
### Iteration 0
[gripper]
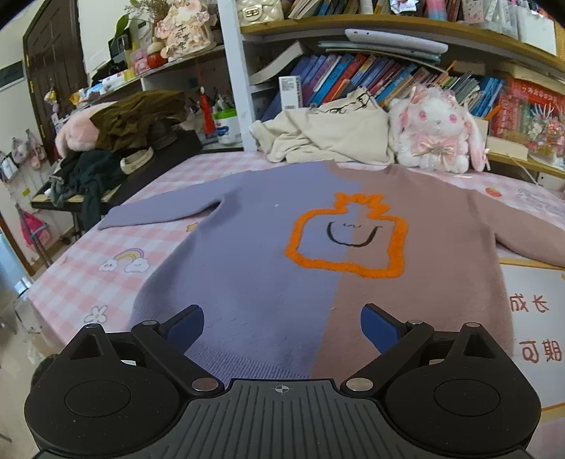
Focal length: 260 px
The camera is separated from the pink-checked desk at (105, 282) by 12.0 inches.
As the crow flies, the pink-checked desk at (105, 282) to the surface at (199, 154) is 20.2 inches.

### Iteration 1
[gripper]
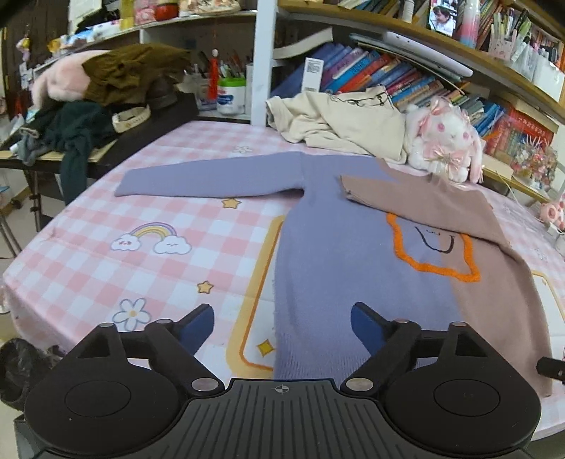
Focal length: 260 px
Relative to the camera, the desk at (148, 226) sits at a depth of 11.9 inches.
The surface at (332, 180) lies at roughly 16.0 inches from the camera.
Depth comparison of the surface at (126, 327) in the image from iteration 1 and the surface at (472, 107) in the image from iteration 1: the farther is the surface at (472, 107) in the image from iteration 1.

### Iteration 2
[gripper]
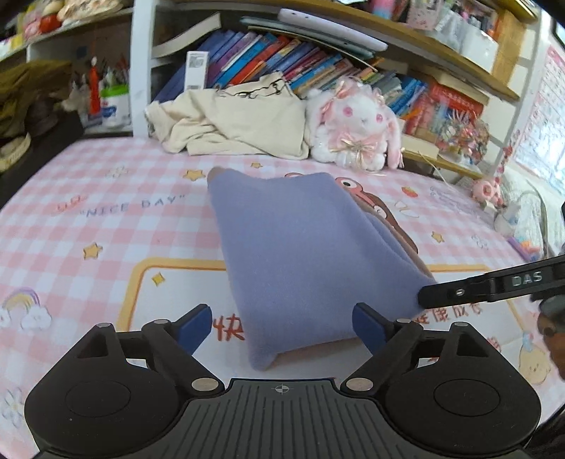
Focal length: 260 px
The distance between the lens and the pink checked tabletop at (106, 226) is 10.8 inches.

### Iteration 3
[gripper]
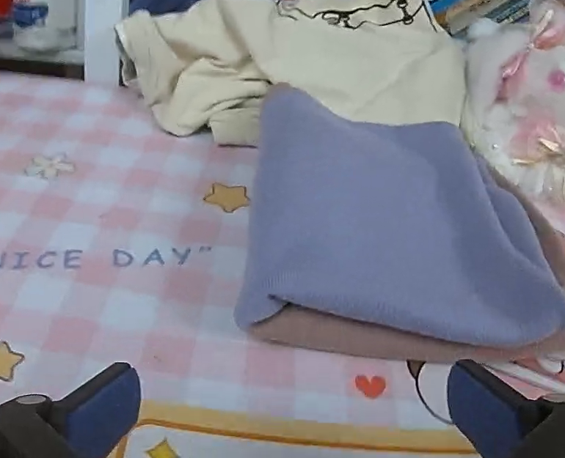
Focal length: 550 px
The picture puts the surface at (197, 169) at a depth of 16.4 inches.
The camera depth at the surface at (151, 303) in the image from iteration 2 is 8.6 inches.
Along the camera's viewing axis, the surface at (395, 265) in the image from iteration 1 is 11.0 inches out.
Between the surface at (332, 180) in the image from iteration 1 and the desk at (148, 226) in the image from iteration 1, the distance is 11.0 inches.
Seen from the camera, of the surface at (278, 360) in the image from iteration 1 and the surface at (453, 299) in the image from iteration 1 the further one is the surface at (453, 299) in the image from iteration 1.
